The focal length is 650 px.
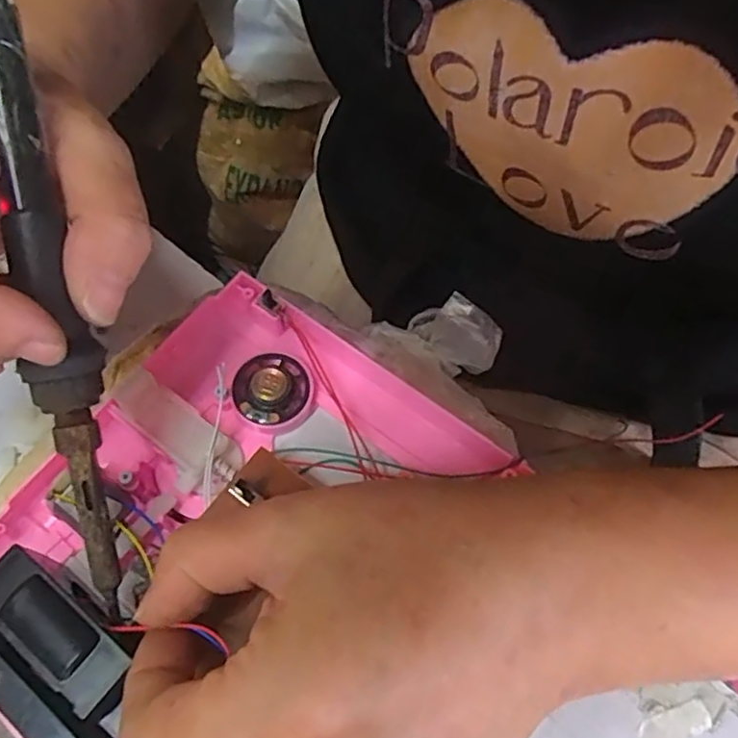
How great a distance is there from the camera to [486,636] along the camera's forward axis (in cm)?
14.0

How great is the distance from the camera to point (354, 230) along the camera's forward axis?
36.8cm

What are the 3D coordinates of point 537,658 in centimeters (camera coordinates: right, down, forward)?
(3.7, 6.5, 14.8)

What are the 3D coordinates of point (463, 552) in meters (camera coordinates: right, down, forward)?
(0.020, 0.041, 0.145)

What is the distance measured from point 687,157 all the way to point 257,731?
0.601ft

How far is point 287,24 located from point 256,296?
0.499 m

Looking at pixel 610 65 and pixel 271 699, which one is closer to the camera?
pixel 271 699

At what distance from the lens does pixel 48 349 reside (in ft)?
0.516

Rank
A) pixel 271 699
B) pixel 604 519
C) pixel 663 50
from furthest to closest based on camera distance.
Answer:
pixel 663 50
pixel 604 519
pixel 271 699

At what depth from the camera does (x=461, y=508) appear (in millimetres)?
153

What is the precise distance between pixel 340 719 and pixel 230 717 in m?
0.022

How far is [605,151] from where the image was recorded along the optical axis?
207mm

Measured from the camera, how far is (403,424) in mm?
237

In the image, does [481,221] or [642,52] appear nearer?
[642,52]

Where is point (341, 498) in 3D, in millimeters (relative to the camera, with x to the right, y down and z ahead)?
(-7, 32, 159)

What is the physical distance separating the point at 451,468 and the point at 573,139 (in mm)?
112

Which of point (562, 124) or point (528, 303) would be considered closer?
point (562, 124)

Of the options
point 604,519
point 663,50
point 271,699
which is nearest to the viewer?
point 271,699

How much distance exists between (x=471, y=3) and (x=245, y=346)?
0.135 metres

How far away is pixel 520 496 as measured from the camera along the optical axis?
0.163 m

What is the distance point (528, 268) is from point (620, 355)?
5.8cm

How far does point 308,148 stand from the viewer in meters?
0.749

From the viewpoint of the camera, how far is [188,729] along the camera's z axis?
0.126 metres
